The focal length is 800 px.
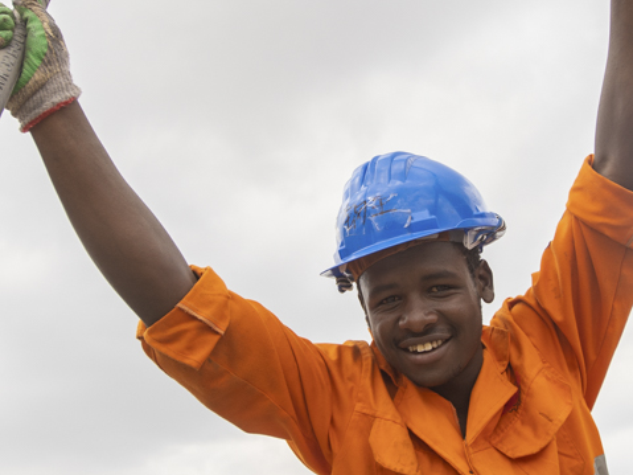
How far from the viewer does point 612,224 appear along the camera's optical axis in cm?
203

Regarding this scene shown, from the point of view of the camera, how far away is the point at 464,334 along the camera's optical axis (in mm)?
2080

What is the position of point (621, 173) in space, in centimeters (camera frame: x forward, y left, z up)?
(205, -80, 17)

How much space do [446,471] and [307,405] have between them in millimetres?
379

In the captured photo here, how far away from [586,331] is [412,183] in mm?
631

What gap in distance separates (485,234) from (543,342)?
13.7 inches

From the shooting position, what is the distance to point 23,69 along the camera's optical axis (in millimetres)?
1857

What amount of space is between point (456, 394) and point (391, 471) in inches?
14.4

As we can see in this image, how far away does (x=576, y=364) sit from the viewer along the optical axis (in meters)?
2.20

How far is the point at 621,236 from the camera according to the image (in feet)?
6.71

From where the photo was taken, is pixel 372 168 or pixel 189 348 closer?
pixel 189 348

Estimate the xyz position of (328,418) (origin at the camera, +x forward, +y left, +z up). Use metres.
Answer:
(2.05, -0.03, -0.46)

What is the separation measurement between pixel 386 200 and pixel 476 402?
59cm

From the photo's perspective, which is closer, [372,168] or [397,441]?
[397,441]

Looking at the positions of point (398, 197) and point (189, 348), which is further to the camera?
point (398, 197)

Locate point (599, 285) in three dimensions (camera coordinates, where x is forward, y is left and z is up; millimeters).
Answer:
(2126, -766, -129)

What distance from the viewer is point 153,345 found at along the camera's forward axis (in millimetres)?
1848

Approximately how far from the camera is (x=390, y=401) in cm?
207

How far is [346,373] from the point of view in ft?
7.04

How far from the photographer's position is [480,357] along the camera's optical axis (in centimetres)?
219

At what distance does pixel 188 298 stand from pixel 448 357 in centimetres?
70
